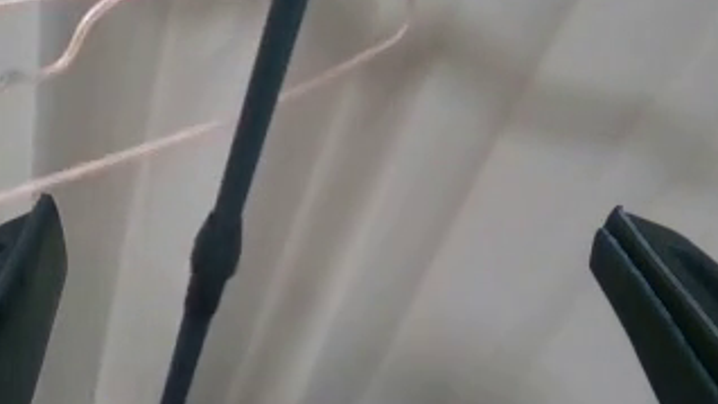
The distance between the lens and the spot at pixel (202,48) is 28.1 in.
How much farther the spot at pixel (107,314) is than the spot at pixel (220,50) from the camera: 10.5 in.
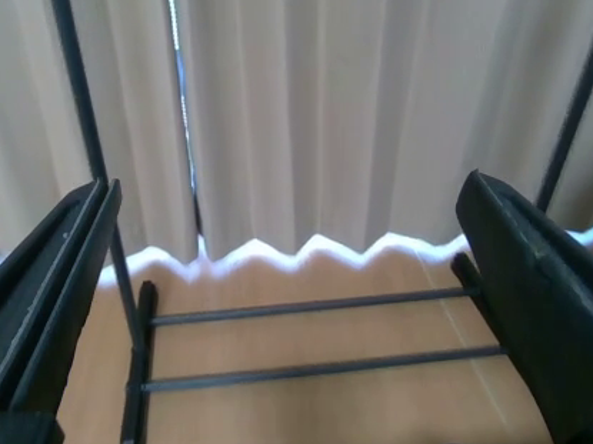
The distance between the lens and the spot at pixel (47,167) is 38.1 in.
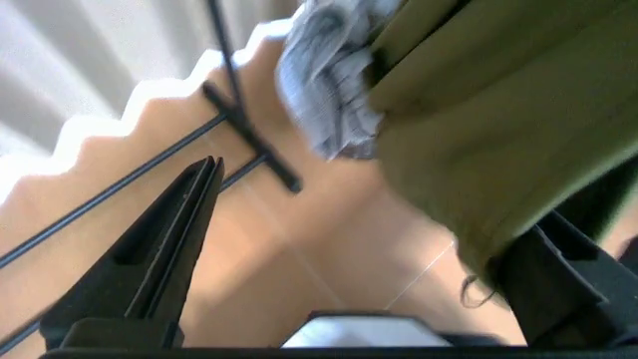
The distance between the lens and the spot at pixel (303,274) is 28.2 in.
